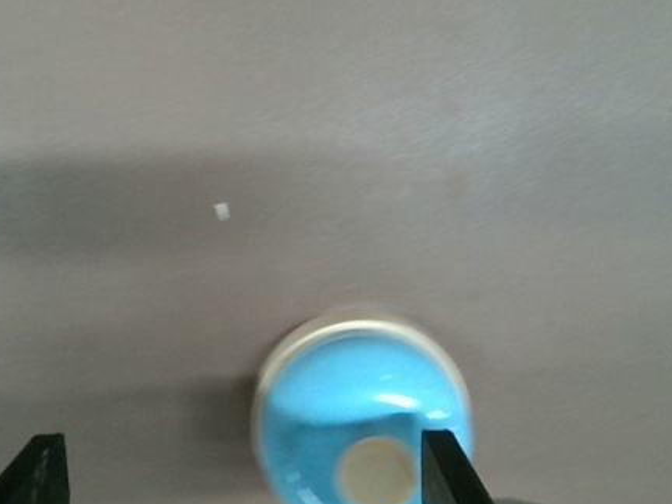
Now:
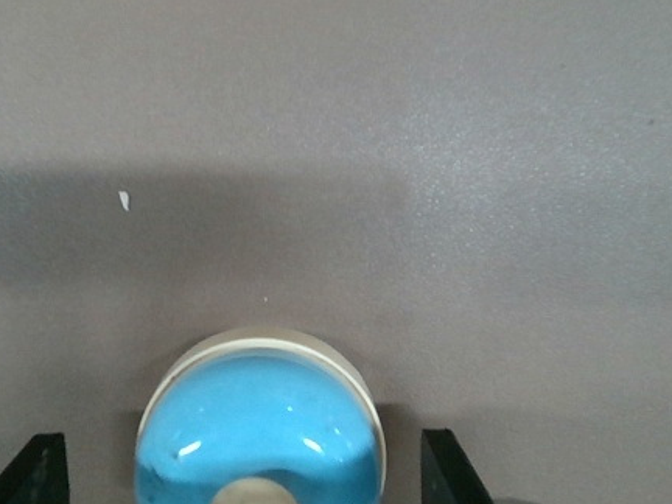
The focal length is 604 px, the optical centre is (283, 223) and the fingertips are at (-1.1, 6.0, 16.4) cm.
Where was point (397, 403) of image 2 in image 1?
[474, 364]
